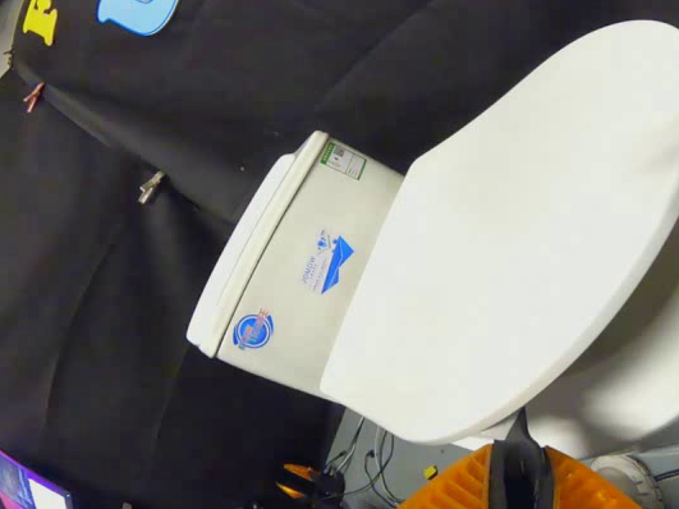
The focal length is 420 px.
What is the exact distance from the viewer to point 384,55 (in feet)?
2.115

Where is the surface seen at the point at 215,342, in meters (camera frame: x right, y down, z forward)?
(-0.168, 0.119, 0.518)

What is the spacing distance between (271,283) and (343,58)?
0.467 meters

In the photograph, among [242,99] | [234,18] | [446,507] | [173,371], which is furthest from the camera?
[173,371]

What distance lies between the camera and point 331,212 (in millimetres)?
579

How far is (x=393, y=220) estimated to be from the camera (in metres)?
0.524

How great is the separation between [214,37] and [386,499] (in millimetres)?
1428

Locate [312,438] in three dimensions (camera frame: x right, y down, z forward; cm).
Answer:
(-15.6, 75.6, 144.2)

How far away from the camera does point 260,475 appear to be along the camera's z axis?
130.8 centimetres

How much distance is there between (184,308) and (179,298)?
4.0cm

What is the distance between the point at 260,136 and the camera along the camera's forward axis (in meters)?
1.058

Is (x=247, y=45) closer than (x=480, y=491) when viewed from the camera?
No

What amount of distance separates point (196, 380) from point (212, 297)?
0.839 m

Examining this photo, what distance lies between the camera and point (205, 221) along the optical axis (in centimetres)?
138.8

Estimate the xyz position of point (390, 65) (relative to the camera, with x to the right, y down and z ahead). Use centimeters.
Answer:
(5.7, -37.1, 66.3)

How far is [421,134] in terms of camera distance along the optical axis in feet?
2.605

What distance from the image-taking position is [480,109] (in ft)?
2.170

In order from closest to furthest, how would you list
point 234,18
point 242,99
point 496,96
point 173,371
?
point 496,96, point 234,18, point 242,99, point 173,371

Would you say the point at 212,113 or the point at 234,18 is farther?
the point at 212,113

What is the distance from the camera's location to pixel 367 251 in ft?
1.915

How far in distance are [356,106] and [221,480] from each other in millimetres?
1344

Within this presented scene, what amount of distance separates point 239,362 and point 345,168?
33.0 cm

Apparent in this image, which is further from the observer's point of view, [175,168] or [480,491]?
[175,168]
